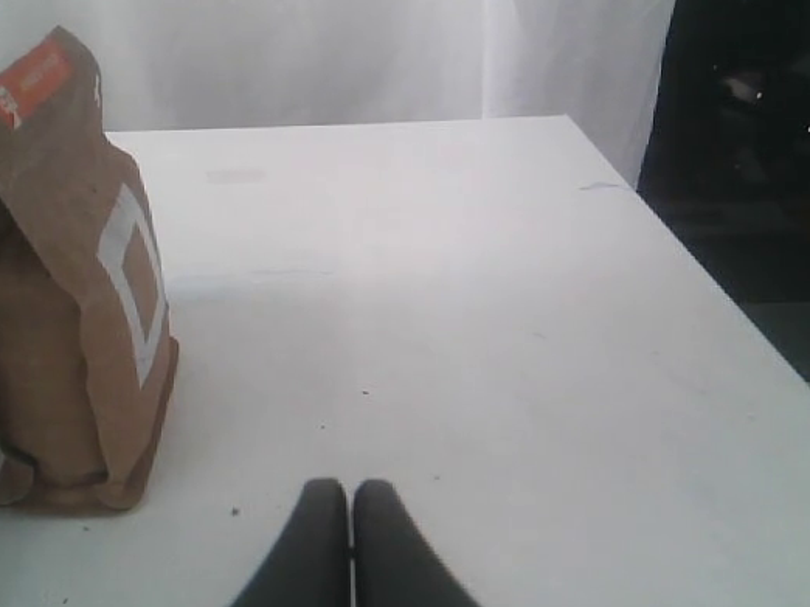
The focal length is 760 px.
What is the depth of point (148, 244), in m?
0.36
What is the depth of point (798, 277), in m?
1.60
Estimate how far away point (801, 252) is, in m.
1.67
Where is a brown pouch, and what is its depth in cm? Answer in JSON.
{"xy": [56, 275], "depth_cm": 27.2}
